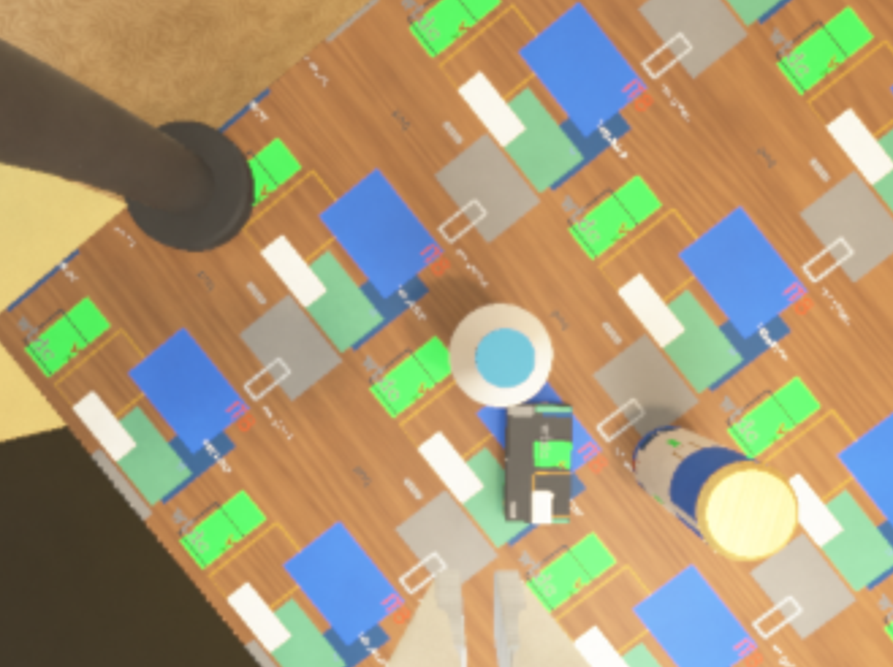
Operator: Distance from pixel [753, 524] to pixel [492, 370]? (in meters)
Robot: 0.158 m
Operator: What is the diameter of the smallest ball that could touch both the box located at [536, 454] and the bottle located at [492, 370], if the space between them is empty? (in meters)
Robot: 0.010 m
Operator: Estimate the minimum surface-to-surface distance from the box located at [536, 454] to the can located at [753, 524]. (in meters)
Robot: 0.046 m
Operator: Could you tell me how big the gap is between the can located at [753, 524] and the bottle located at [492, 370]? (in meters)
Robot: 0.095 m
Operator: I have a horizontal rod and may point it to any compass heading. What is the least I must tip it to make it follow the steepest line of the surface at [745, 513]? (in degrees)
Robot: 0°
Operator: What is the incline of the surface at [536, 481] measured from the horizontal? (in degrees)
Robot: 0°
